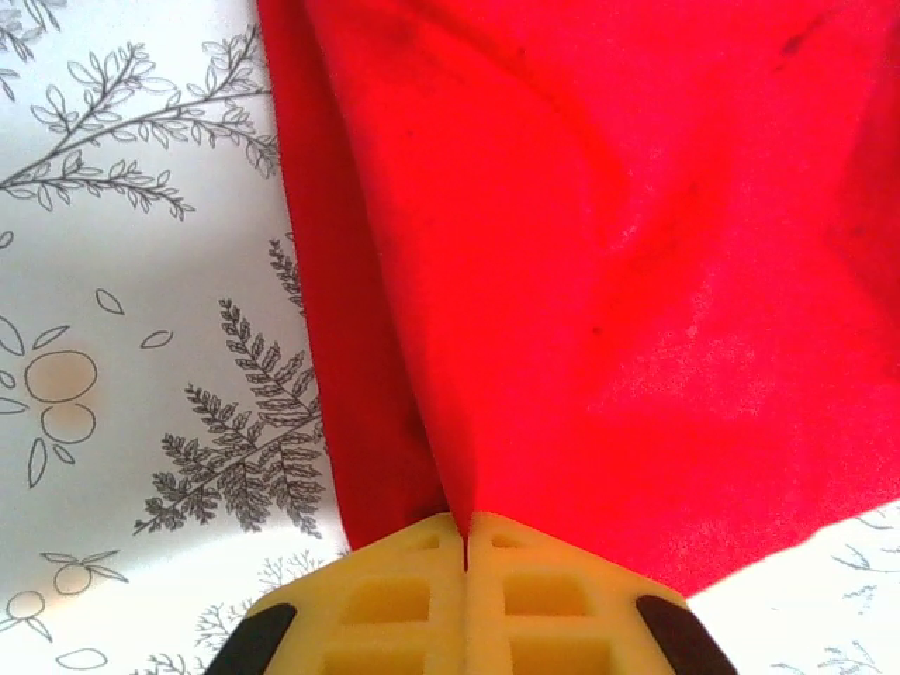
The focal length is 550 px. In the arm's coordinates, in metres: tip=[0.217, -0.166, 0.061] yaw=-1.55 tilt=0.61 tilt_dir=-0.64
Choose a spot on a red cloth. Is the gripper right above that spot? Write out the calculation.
Red cloth: at (605, 218)
Where the gripper would land: (405, 491)
Offset right in the image ≈ 0.059 m
Offset up in the image ≈ 0.068 m
Image right, in the arm's axes = (cos(yaw), sin(yaw)) = (cos(-1.55), sin(-1.55)) = (0.021, -1.000)
Image up, in the arm's axes = (-sin(yaw), cos(yaw)) = (1.000, 0.021)
Move = offset right × image right + offset up × image up = 0.059 × (0.021, -1.000) + 0.068 × (1.000, 0.021) = (0.069, -0.058) m
Target = tip + move = (0.217, -0.166) + (0.069, -0.058) = (0.286, -0.224) m
Distance to move = √(0.069² + (-0.058)²) = 0.090 m
Lined up (within 0.02 m)? 0.090 ≥ 0.02, so no
